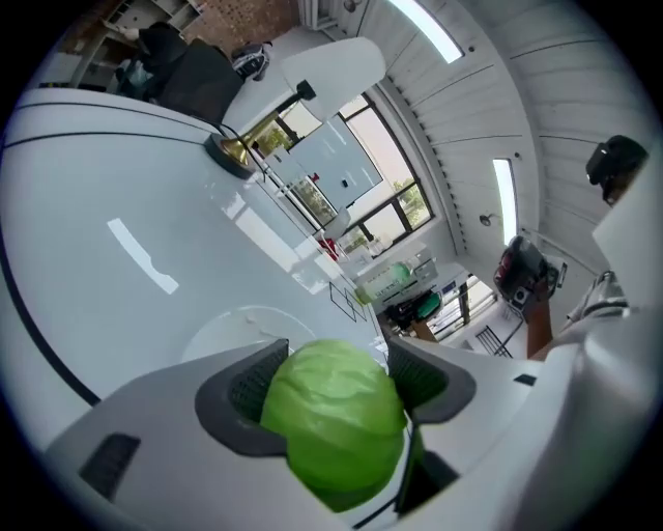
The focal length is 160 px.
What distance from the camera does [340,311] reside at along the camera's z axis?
0.31 meters

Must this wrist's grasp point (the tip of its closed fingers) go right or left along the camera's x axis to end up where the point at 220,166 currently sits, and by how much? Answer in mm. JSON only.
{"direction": "left", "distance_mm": 219}

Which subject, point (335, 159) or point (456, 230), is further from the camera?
point (456, 230)

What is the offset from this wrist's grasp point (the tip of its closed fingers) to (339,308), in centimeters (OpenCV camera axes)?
(0.2, 3.4, 20.2)

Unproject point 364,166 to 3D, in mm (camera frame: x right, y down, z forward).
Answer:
(437, -1454, 2053)

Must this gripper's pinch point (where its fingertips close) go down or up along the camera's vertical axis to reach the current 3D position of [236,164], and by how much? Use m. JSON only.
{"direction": "up", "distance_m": 0.244}

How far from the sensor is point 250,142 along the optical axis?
0.805ft

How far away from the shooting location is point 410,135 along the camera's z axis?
6.783ft

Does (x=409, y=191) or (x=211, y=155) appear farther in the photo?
(x=409, y=191)

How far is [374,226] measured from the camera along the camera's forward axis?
3150mm

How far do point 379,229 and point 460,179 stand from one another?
5.879ft

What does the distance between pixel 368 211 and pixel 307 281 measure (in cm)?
302.7

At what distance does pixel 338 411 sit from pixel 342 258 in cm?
236.7

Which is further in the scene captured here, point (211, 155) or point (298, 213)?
point (298, 213)

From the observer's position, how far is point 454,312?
4760 millimetres

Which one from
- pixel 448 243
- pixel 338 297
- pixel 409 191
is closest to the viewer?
pixel 338 297

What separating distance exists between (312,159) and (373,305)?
297.4cm

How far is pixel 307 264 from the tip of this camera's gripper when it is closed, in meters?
0.22

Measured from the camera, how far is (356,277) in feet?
10.34

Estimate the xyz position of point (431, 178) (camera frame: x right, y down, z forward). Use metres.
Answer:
(1.831, -1.636, 2.456)

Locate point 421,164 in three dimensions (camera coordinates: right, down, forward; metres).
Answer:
(1.565, -1.827, 2.326)

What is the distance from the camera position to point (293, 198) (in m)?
2.48

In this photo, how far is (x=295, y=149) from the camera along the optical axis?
1.82 meters

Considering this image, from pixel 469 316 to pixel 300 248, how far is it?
24.748 feet

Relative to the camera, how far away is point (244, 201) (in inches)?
9.51

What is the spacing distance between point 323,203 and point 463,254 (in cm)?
357.2

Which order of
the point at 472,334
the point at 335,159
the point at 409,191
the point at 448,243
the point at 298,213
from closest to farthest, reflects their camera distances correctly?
the point at 335,159
the point at 298,213
the point at 409,191
the point at 448,243
the point at 472,334
